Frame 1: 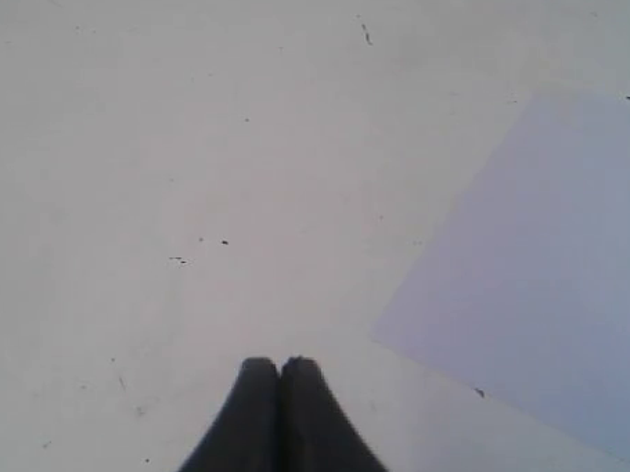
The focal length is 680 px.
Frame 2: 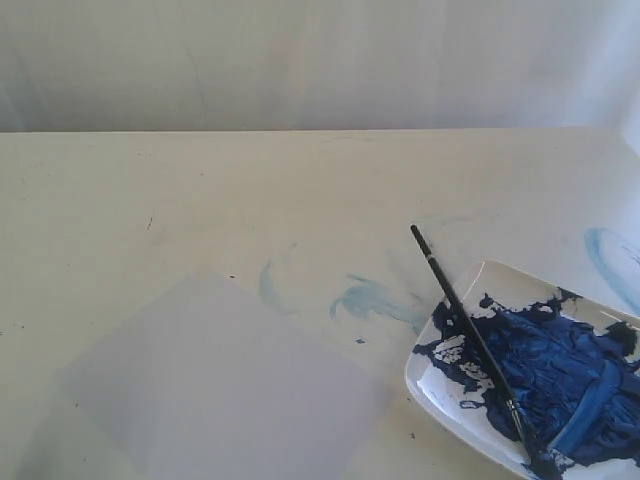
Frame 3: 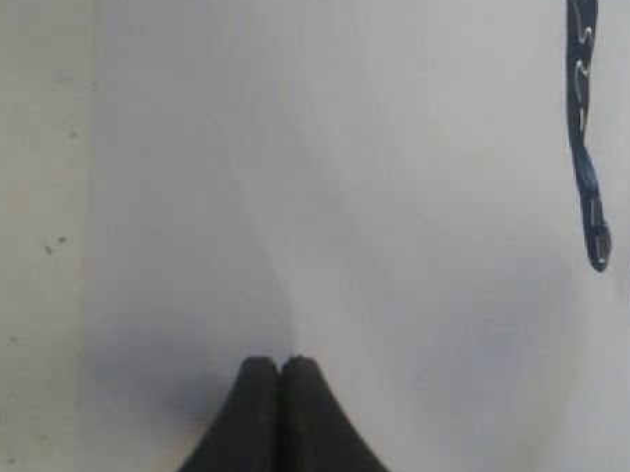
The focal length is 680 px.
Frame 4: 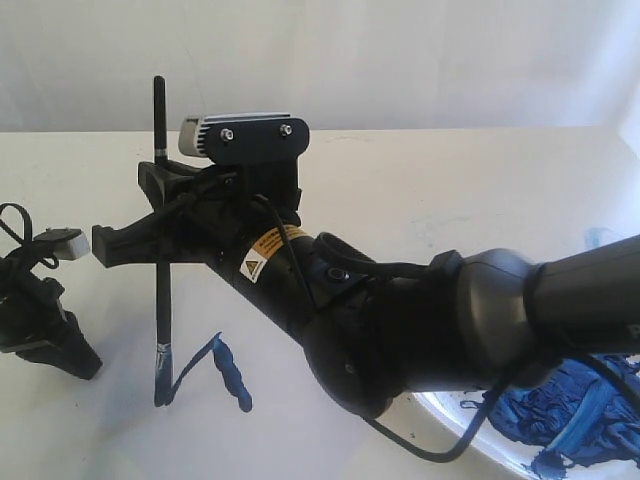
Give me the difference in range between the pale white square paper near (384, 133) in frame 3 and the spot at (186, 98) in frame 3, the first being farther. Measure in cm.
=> about 2.1 centimetres
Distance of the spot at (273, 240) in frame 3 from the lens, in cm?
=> about 12.9 centimetres
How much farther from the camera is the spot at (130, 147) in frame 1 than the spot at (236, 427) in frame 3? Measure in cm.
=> 29.0 centimetres
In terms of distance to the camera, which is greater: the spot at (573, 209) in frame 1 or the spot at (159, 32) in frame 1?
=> the spot at (159, 32) in frame 1
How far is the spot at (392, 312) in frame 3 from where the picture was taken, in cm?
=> about 14.4 centimetres
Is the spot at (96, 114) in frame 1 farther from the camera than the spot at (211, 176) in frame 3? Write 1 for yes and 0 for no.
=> 1
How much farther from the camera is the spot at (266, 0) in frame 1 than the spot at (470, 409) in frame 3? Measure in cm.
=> 34.0 centimetres
